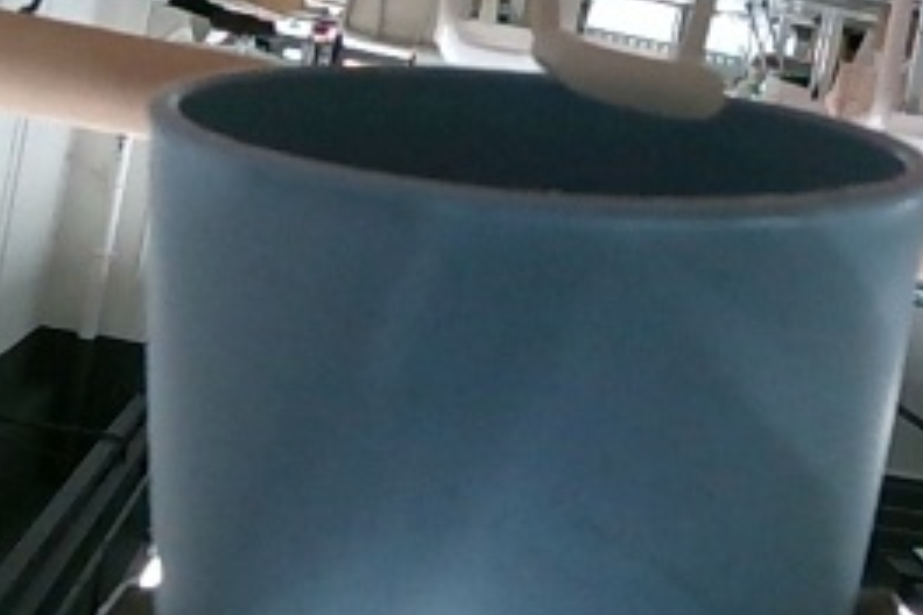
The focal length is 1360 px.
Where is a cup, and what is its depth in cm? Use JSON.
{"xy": [515, 494], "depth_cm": 10.1}
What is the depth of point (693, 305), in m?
0.099
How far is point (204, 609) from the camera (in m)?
0.116
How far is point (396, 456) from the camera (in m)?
0.101
